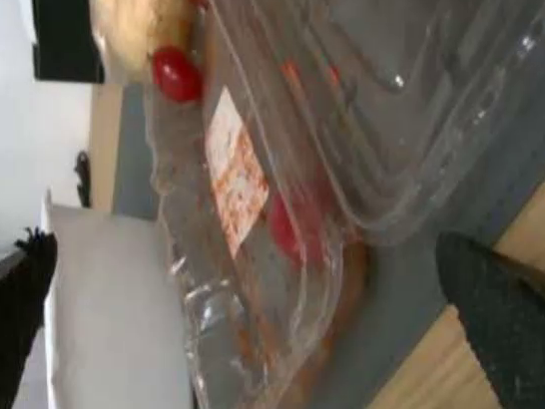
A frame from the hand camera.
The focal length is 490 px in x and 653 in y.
**Find the depth of the tray near (261, 191). No need to be exact. Answer in a sentence.**
From where the picture was taken, the tray near (261, 191) is about 219 millimeters away.

**The surface at (163, 28) is how far from the camera? No need to be exact. Answer in a sentence.**
The surface at (163, 28) sits 304 millimeters from the camera.

**The surface at (156, 41) is how far from the camera? No need to be exact. Answer in a sentence.**
In this image, the depth of the surface at (156, 41) is roughly 308 millimeters.

**how far the surface at (504, 360) from the tray near (261, 191)
No need to be exact. Answer in a sentence.**
Going straight from the surface at (504, 360) to the tray near (261, 191) covers 132 millimeters.

**I want to know how far the surface at (78, 351) is from the camera. No need to be exact. Answer in a sentence.**
The surface at (78, 351) is at a depth of 280 millimeters.

